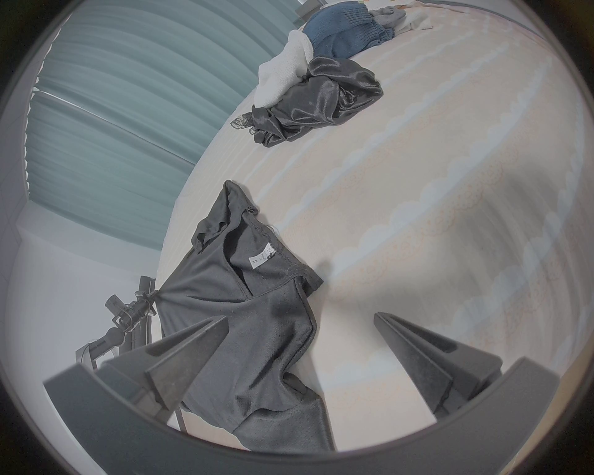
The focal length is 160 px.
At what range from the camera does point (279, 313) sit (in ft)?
0.417

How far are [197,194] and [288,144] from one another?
52.7 centimetres

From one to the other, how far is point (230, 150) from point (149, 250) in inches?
102.38

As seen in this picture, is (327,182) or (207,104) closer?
(327,182)

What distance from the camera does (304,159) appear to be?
18.9 centimetres

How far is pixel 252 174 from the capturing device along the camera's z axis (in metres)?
0.269

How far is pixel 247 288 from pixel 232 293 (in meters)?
0.032

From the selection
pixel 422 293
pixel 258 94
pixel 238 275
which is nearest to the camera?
pixel 422 293

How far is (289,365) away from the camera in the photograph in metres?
0.105

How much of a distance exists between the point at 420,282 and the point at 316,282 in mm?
74

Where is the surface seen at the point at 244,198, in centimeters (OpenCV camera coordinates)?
(-7.9, -5.8, 23.2)

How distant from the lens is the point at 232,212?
0.256 m

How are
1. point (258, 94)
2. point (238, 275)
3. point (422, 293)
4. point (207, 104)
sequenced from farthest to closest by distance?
point (207, 104), point (258, 94), point (238, 275), point (422, 293)

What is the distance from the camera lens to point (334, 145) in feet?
0.533

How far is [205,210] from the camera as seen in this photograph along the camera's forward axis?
1.331ft

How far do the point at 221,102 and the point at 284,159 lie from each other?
1417 mm

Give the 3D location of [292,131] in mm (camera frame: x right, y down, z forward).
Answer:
(-6, -157, 212)

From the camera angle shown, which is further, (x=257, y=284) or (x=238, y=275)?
(x=238, y=275)

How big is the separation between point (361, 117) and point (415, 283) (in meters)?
0.179

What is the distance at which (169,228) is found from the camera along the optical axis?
98.0cm

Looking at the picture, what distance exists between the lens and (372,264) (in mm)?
105

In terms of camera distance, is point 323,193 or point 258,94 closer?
point 323,193

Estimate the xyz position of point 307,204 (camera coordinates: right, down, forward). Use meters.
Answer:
(0.012, -0.034, 0.162)
